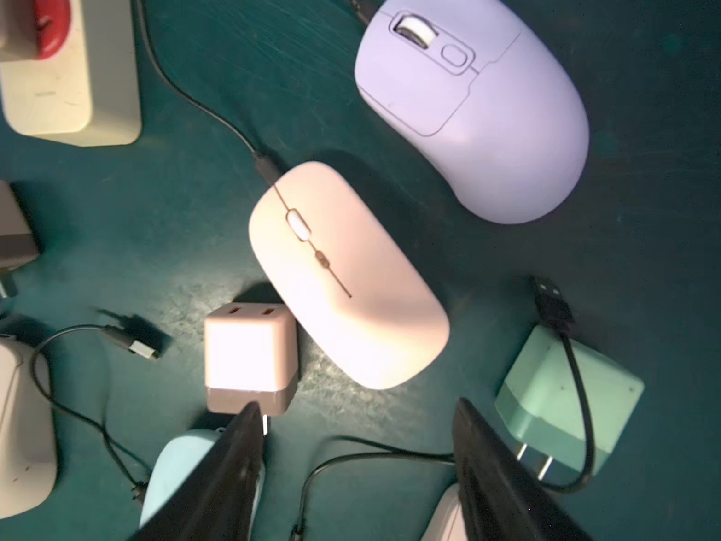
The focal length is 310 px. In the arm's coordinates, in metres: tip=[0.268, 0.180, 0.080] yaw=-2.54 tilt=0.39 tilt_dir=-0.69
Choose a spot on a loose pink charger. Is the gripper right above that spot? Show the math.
Loose pink charger: at (251, 361)
Going straight down, the gripper lands at: (363, 360)
Gap right in the image ≈ -0.052 m
Gap up in the image ≈ -0.002 m
Image right, in the arm's axes = (cos(yaw), sin(yaw)) = (cos(-2.54), sin(-2.54)) = (-0.824, -0.566)
Image up, in the arm's axes = (-sin(yaw), cos(yaw)) = (0.566, -0.824)
Move = gap right * image right + gap up * image up = -0.052 * (-0.824, -0.566) + (-0.002) * (0.566, -0.824) = (0.042, 0.031) m
Goal = tip + move = (0.268, 0.180) + (0.042, 0.031) = (0.310, 0.211) m
Distance to move = sqrt(0.042^2 + 0.031^2) = 0.052 m
Lined up (within 0.02 m)? 0.052 >= 0.02, so no
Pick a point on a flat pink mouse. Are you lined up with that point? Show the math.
Flat pink mouse: at (349, 275)
Going straight down, the gripper lands at: (363, 360)
Gap right in the image ≈ -0.007 m
Gap up in the image ≈ 0.038 m
Image right, in the arm's axes = (cos(yaw), sin(yaw)) = (cos(-2.54), sin(-2.54)) = (-0.824, -0.566)
Image up, in the arm's axes = (-sin(yaw), cos(yaw)) = (0.566, -0.824)
Move = gap right * image right + gap up * image up = -0.007 * (-0.824, -0.566) + 0.038 * (0.566, -0.824) = (0.027, -0.027) m
Goal = tip + move = (0.268, 0.180) + (0.027, -0.027) = (0.295, 0.153) m
Distance to move = sqrt(0.027^2 + (-0.027)^2) = 0.038 m
Lined up (within 0.02 m)? 0.038 >= 0.02, so no
